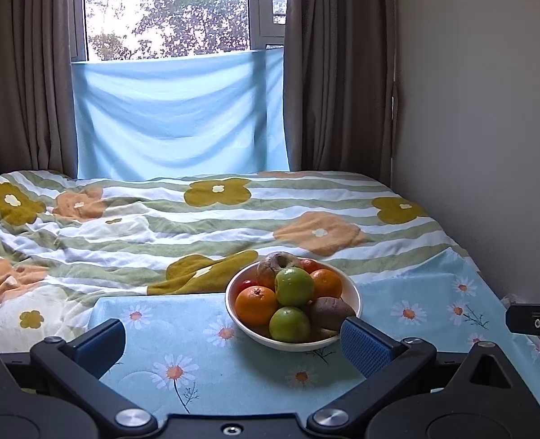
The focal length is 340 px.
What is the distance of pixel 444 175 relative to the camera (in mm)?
1259

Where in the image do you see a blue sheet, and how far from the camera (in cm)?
(179, 123), 164.2 cm

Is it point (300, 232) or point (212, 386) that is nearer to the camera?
point (212, 386)

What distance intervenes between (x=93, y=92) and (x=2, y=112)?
501mm

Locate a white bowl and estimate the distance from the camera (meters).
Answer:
[353, 291], 0.494 meters

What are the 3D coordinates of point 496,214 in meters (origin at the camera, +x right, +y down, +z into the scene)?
(0.799, -0.033, 0.983)

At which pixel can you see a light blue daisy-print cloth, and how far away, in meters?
(193, 365), 0.394 meters

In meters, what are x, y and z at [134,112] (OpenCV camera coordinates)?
(-0.684, -0.567, 1.568)

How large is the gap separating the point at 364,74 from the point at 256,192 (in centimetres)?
84.4

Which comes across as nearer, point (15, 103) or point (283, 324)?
point (283, 324)

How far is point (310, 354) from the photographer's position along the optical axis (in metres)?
0.420

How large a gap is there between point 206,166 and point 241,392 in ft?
4.923

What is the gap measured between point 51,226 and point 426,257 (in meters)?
1.277

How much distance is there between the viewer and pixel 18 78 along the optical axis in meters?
1.170

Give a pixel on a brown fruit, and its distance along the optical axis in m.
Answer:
[332, 310], 0.415 m

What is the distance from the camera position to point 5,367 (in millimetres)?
62

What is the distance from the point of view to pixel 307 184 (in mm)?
1415

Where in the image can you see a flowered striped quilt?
[157,230]

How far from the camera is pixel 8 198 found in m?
1.028

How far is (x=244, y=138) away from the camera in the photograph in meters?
1.750

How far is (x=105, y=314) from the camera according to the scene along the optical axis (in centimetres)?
46.2

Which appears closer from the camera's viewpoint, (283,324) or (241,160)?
(283,324)
